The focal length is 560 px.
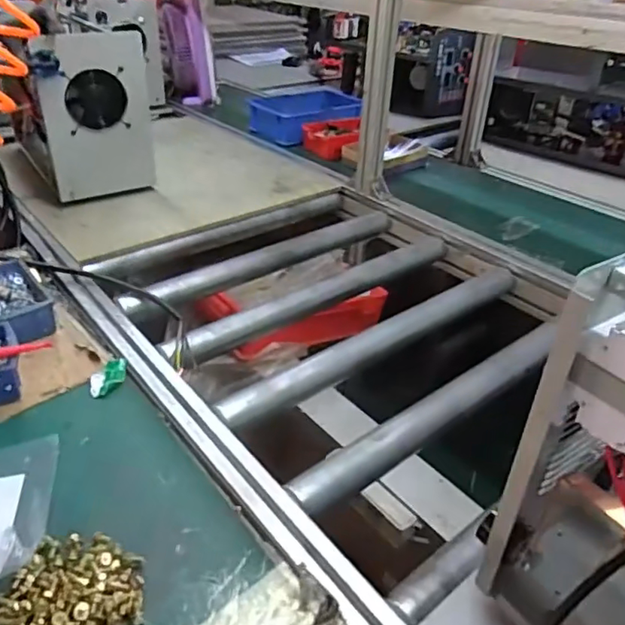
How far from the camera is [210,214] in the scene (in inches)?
43.98

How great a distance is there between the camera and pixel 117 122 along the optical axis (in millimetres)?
1093

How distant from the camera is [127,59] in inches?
41.32

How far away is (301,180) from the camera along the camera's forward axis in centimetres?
127.0

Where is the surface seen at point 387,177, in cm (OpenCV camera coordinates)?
(18.4, -33.4, 137.5)

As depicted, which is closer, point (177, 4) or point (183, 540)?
point (183, 540)

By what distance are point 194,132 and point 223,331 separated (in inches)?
36.21

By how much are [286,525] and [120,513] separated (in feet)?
0.502

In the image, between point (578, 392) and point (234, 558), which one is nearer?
point (578, 392)

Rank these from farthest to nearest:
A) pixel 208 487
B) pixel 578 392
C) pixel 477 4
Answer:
1. pixel 477 4
2. pixel 208 487
3. pixel 578 392

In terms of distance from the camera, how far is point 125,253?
100.4 centimetres

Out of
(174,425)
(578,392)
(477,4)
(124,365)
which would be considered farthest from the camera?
(477,4)

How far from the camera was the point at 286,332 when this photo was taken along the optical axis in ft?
3.719

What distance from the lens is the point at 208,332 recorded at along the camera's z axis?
80.5cm

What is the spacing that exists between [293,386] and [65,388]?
10.79 inches

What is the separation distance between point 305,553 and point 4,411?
368mm

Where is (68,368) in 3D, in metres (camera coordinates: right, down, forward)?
(-0.295, 0.068, 0.670)

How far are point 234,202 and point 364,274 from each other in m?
0.354

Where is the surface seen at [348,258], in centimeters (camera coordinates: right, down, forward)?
(8.5, -12.9, 133.1)

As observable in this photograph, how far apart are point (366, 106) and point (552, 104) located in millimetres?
674

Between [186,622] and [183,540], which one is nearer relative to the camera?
[186,622]

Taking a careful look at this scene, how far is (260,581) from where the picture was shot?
465 millimetres

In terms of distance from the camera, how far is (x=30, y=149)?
138.9cm
